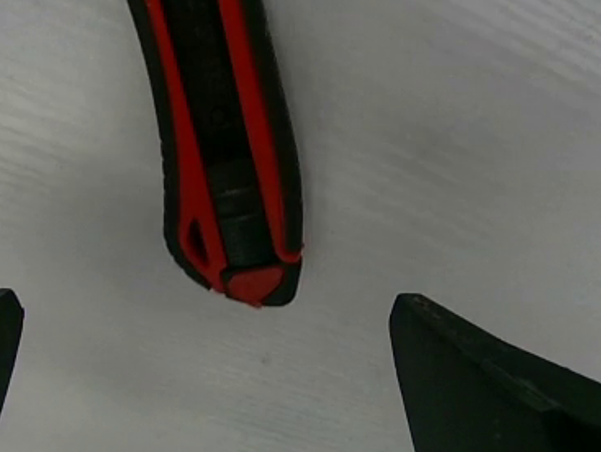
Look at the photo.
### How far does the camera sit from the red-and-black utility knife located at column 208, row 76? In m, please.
0.157m.

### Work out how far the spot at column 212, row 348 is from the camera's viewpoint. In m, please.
0.215m.

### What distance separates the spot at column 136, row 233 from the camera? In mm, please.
193mm.

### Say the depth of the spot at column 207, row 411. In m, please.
0.230m.

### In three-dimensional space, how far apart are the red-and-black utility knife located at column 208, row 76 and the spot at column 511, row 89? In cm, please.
8.2cm.

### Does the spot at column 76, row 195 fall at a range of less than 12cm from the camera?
No.

